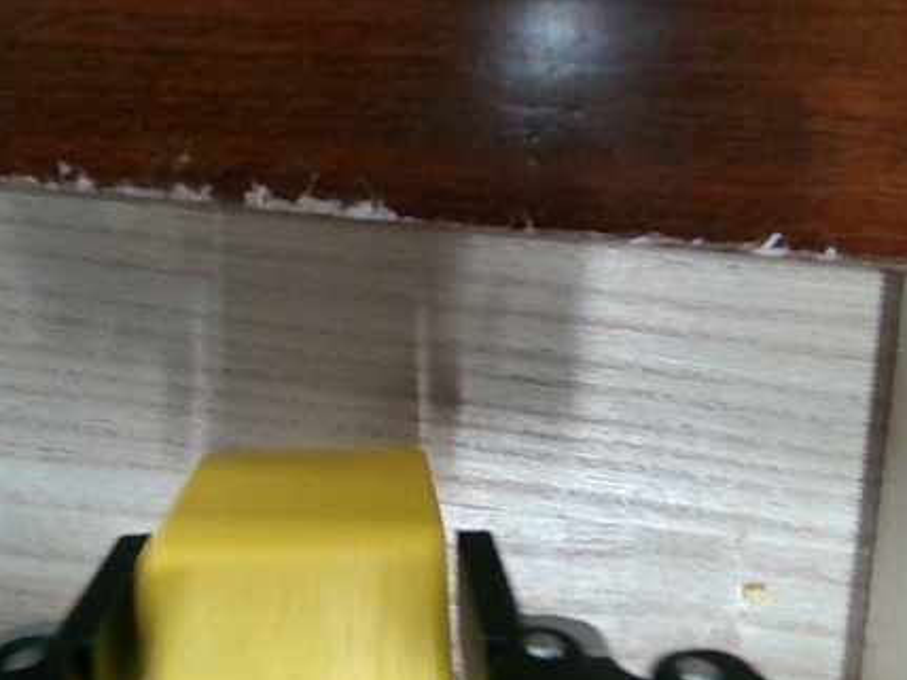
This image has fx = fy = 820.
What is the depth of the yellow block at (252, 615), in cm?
13.3
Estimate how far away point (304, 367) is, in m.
0.20
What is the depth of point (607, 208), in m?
0.10
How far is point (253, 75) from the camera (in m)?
0.11
